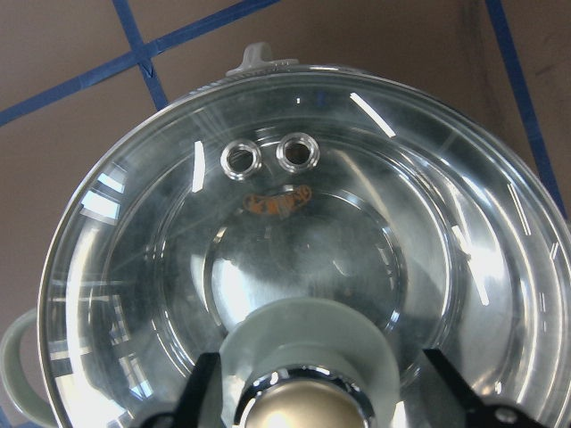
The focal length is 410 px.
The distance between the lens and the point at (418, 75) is 0.292 meters.
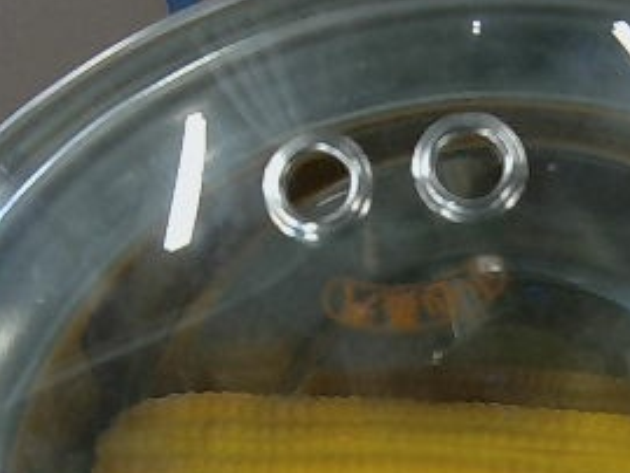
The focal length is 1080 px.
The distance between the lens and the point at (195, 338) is 0.236 meters.
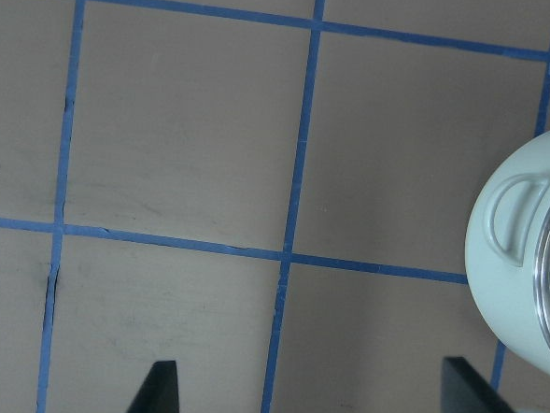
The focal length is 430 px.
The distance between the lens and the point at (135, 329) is 0.459 meters.
